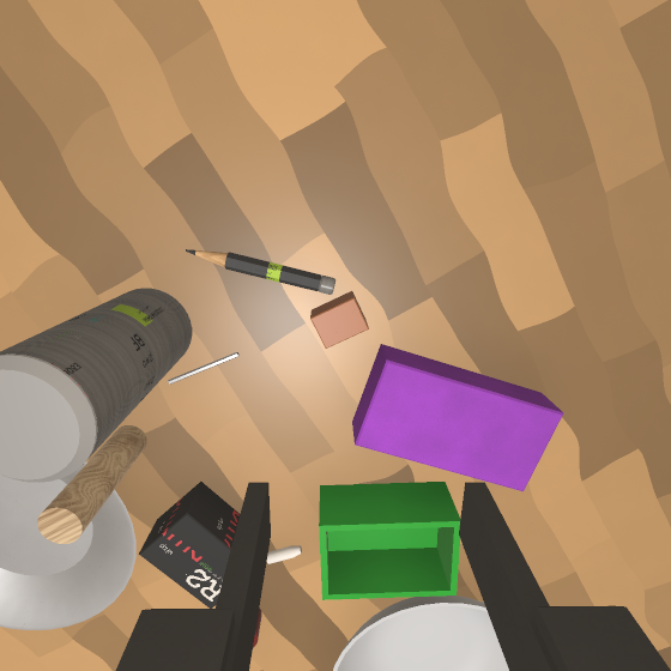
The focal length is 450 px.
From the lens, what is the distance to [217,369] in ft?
0.992

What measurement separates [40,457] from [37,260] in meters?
0.162

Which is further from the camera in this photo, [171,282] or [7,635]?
[7,635]

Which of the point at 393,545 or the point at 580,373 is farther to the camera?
the point at 393,545

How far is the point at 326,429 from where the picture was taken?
31.7 centimetres

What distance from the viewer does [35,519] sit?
33.0 cm

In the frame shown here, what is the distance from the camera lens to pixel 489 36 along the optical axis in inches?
9.75

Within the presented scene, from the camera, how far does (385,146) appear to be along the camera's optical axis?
0.263 meters

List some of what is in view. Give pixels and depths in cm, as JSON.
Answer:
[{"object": "block", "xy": [338, 320], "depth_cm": 27.0}, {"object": "cylinder", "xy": [91, 487], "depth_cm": 25.0}, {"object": "tray", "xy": [388, 550], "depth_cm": 34.3}, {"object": "can", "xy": [84, 381], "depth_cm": 16.9}, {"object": "pencil", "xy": [268, 271], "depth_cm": 27.3}, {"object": "box", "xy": [194, 543], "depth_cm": 30.0}]

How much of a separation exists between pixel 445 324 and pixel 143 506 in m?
0.256

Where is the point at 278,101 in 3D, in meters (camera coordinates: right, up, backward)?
(-0.032, 0.133, -0.255)

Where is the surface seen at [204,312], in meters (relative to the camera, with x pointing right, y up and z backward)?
(-0.085, 0.015, -0.291)

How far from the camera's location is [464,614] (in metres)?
0.362

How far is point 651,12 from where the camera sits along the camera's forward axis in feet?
0.805

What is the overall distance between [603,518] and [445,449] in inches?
6.34

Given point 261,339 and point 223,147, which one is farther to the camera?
point 261,339

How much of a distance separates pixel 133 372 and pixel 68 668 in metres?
0.343

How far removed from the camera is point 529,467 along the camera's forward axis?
0.290 m
